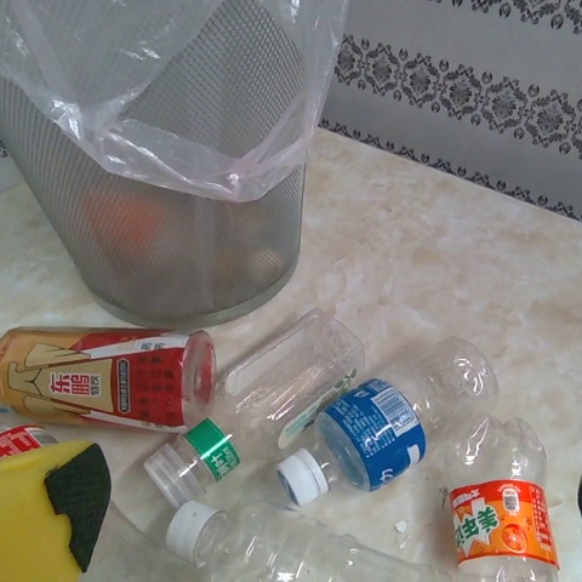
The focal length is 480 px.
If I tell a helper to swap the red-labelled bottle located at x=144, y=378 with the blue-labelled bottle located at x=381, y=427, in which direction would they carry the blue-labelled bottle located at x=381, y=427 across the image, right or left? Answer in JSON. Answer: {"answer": "left"}
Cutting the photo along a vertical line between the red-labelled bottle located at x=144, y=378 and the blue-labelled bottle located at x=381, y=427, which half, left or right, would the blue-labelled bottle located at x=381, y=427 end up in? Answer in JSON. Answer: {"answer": "right"}
